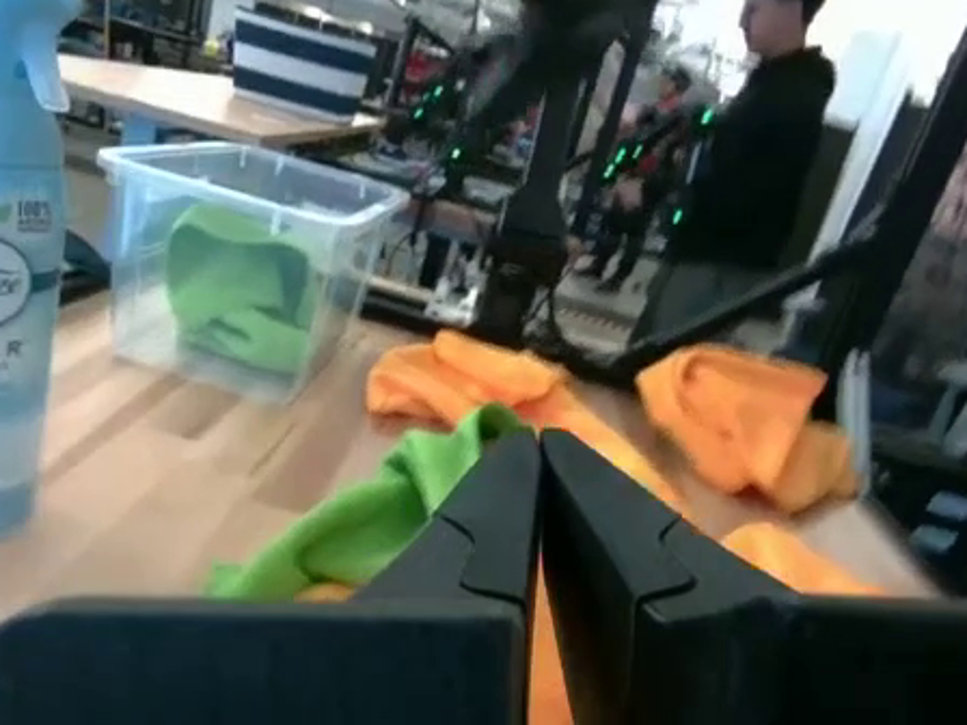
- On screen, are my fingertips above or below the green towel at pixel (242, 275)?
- below
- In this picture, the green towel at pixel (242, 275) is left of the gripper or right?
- left
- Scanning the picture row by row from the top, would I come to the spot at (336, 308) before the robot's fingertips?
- yes
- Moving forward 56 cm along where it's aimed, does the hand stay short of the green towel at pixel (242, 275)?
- no
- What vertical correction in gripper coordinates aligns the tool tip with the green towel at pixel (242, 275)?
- down: 6.7 cm
